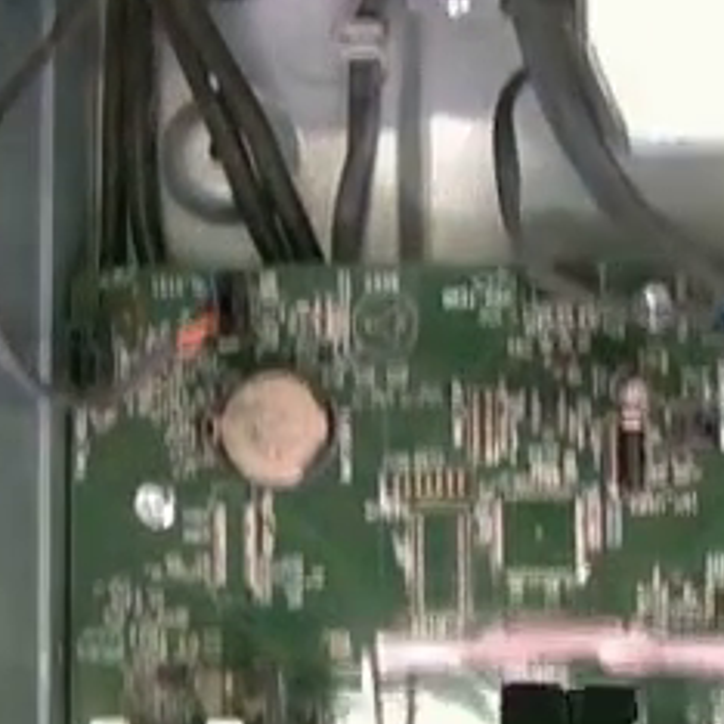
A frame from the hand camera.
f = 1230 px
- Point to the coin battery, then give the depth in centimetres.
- column 267, row 425, 23 centimetres
